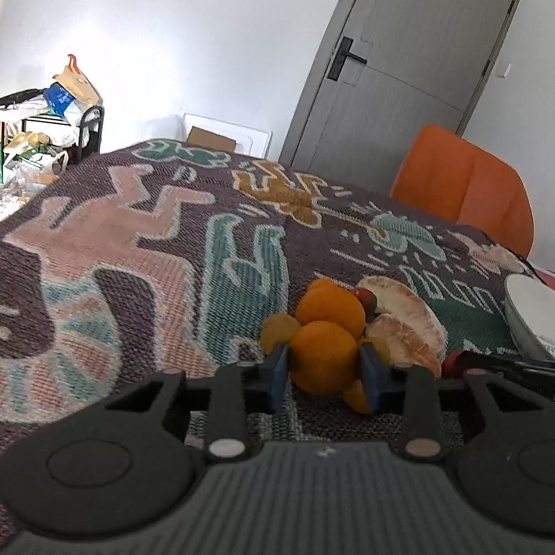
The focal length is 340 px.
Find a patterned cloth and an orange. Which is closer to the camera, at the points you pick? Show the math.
Patterned cloth: pixel (155, 257), depth ≈ 21.7 cm
Orange: pixel (323, 350), depth ≈ 13.9 cm
Depths: 13.9 < 21.7
Closer: orange
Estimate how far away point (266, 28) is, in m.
1.26
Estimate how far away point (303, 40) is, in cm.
132.0
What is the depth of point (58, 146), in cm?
116.1
